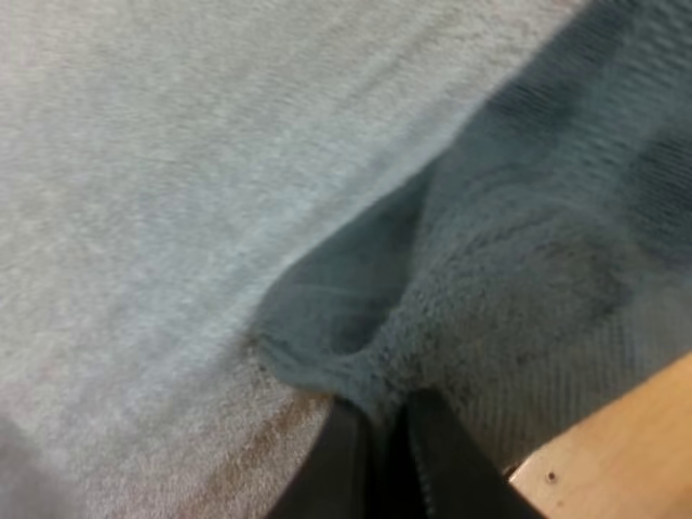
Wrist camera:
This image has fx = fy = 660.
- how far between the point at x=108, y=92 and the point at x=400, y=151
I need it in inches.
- 6.9 inches
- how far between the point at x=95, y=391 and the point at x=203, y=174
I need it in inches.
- 5.3 inches
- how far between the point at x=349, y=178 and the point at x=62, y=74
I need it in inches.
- 7.1 inches
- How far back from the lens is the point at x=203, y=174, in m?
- 0.383 metres
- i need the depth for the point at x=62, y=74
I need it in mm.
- 390 millimetres
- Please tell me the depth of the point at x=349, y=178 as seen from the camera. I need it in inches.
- 15.2 inches
